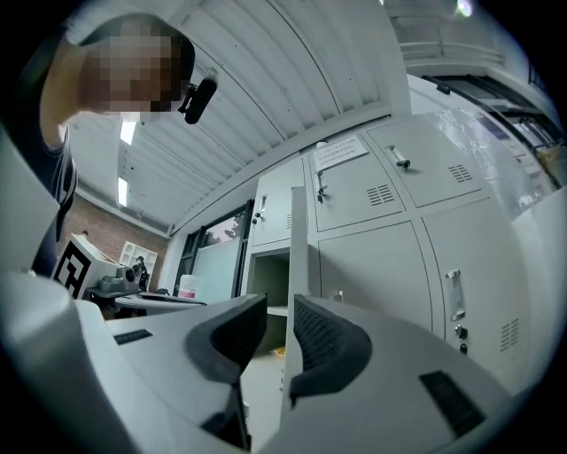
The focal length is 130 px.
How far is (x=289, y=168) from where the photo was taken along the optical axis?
62.9cm

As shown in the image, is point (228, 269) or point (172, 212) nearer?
point (228, 269)

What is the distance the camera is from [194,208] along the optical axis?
8.830 feet

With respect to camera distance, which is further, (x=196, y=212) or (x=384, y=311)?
(x=196, y=212)

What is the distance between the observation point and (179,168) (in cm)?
179.4

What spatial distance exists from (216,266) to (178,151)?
187.8 centimetres

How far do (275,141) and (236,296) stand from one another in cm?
192.9

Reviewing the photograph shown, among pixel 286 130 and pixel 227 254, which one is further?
pixel 227 254

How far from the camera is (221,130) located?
134.8 centimetres

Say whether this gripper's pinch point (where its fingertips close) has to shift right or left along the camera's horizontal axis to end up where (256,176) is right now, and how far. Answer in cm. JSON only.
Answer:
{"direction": "left", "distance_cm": 33.0}

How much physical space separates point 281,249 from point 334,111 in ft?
5.276

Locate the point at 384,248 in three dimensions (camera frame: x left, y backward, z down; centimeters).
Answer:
(-24.9, -27.5, 4.8)

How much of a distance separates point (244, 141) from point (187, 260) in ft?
9.492

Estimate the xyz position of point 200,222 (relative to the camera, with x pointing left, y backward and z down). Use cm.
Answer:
(183.0, -277.0, -14.9)

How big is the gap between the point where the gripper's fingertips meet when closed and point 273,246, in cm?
37.9

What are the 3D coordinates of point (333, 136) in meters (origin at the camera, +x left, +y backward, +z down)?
(-0.555, -1.214, -0.978)

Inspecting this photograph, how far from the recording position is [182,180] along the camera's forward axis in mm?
2018

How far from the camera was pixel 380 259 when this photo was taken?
273 mm

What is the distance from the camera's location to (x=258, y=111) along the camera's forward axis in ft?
3.847

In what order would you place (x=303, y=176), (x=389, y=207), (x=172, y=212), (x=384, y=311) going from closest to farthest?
(x=384, y=311), (x=389, y=207), (x=303, y=176), (x=172, y=212)

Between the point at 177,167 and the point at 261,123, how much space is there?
1555 mm

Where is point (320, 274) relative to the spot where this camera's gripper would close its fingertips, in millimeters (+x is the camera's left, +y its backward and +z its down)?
(-112, -239, 71)

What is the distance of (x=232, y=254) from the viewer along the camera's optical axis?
1.897 m

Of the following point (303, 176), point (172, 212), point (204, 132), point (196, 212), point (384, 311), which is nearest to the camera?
point (384, 311)

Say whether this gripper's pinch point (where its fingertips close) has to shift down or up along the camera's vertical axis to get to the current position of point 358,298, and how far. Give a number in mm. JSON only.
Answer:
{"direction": "down", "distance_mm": 109}

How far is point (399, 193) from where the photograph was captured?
29.7 centimetres

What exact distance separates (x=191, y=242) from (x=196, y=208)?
1.139 m
